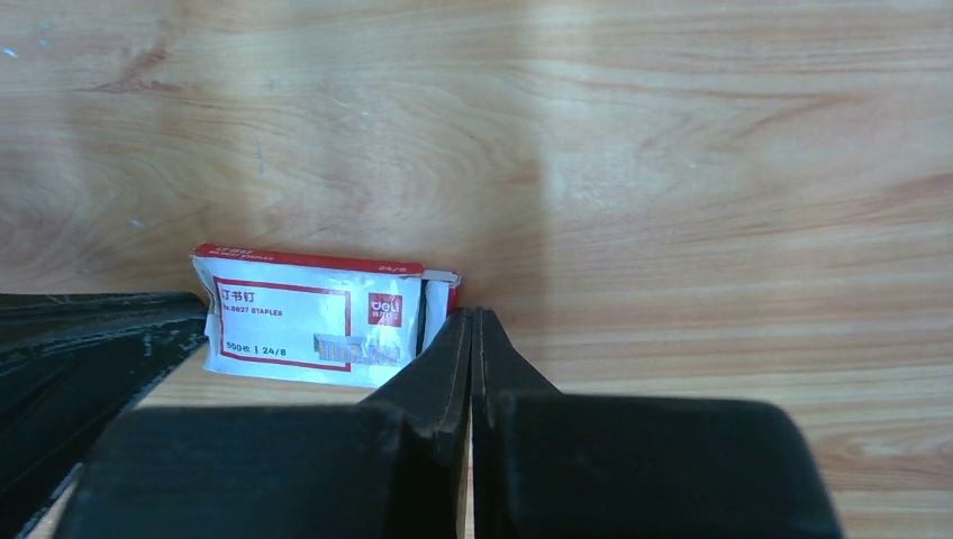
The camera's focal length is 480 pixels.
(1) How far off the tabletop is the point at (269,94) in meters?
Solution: roughly 0.000 m
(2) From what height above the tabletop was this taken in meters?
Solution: roughly 0.138 m
